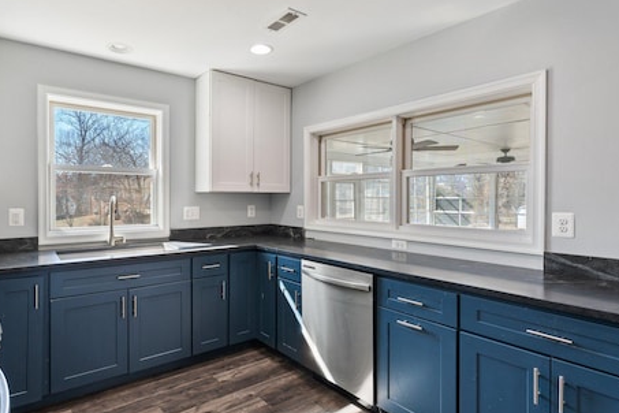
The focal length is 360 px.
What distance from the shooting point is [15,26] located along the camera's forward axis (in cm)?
208

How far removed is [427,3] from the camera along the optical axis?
211 centimetres

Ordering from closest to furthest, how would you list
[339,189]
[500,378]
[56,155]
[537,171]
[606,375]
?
[606,375]
[500,378]
[537,171]
[56,155]
[339,189]

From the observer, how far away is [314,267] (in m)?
2.49

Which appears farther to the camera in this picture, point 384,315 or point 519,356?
point 384,315

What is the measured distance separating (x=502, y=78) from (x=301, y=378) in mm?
2348

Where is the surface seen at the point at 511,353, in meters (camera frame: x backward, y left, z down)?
(-1.68, -0.84, 0.62)

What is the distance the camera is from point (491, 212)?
7.97 ft

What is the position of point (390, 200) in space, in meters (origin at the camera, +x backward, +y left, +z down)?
(-2.89, -0.60, -0.06)

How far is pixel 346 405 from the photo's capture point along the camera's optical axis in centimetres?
236

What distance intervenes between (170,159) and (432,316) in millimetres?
2422

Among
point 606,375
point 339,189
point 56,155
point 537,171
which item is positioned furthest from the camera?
point 339,189

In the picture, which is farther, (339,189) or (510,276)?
(339,189)

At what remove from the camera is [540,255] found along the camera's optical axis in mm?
2105

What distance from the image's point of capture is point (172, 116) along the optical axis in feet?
10.2

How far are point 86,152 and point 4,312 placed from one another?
52.6 inches

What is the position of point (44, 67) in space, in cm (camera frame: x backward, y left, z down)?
(-242, 197, -103)

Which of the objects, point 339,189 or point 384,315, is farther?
point 339,189

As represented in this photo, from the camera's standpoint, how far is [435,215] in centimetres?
271

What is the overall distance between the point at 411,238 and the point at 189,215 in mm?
1930

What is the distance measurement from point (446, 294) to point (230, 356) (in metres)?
1.87

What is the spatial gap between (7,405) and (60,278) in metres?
1.36

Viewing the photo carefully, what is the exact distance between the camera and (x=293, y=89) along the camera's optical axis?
364cm
